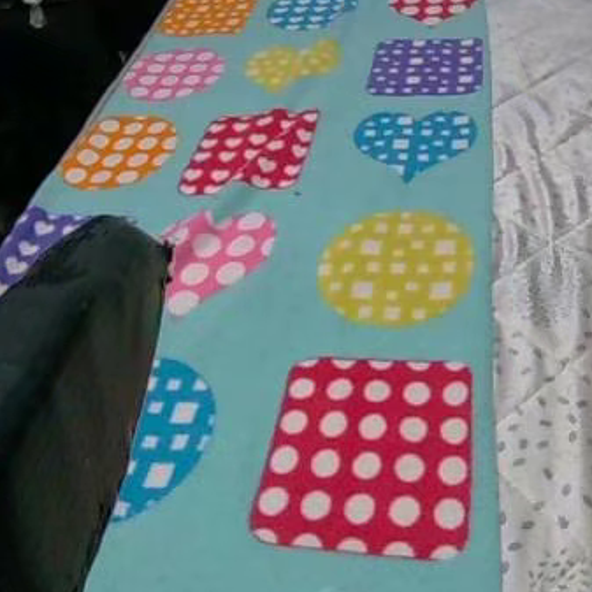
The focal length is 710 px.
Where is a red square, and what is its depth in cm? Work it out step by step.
Location: (369, 462)
Edge pixels: (270, 454), (472, 462)
Span in pixels = √((472 − 270)² + (462 − 454)²) = 202 px
Actual span ≈ 13.1 cm
Depth = focal length × actual span ÷ span in pixels = 710 × 13.1 ÷ 202 = 46.0 cm
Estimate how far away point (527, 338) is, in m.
0.53
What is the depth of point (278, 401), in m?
0.50
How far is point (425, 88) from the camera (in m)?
0.81
